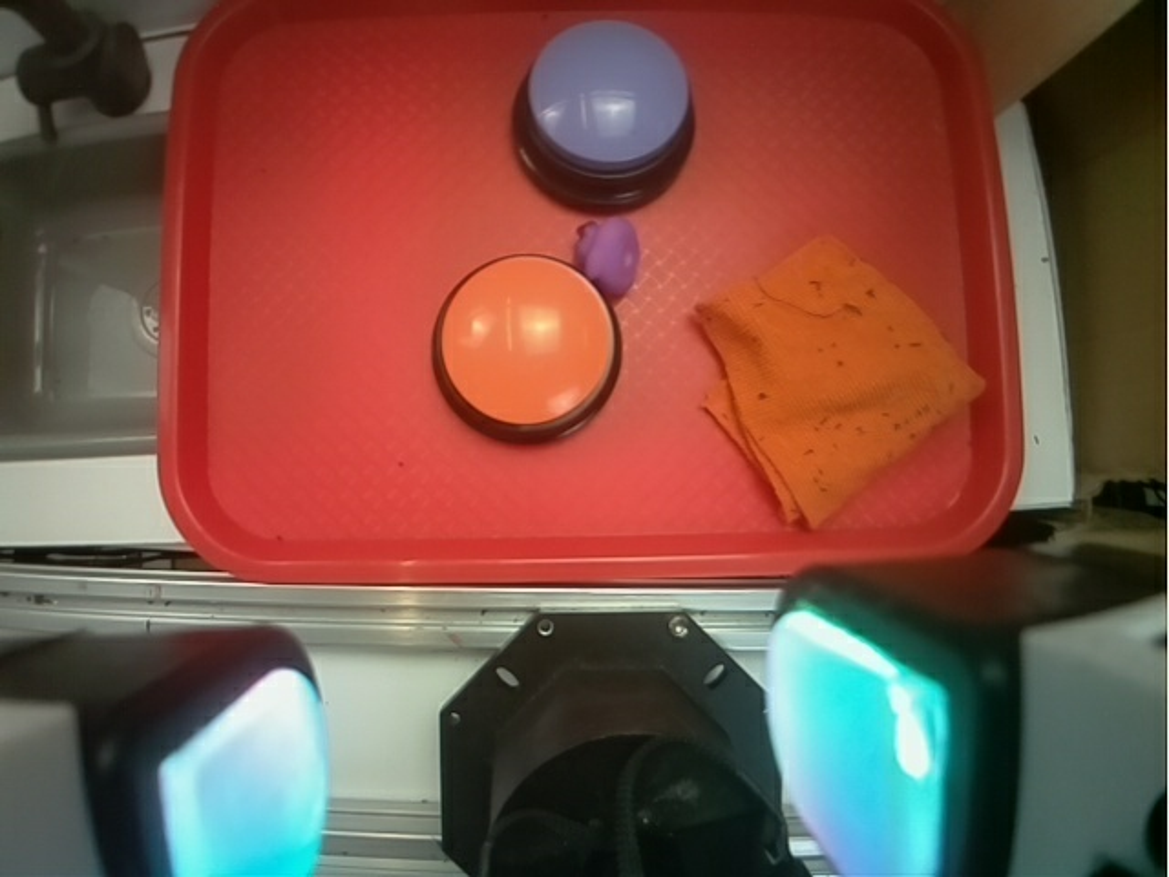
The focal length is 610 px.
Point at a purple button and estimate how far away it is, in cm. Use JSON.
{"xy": [607, 94], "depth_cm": 25.9}
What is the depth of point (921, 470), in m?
0.286
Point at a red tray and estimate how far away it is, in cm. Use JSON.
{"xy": [327, 492], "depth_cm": 28.1}
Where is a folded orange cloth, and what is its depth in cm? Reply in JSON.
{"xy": [833, 373], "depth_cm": 25.6}
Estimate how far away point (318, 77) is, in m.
0.291
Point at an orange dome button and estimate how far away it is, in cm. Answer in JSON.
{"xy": [525, 337], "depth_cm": 25.4}
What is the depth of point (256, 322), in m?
0.284
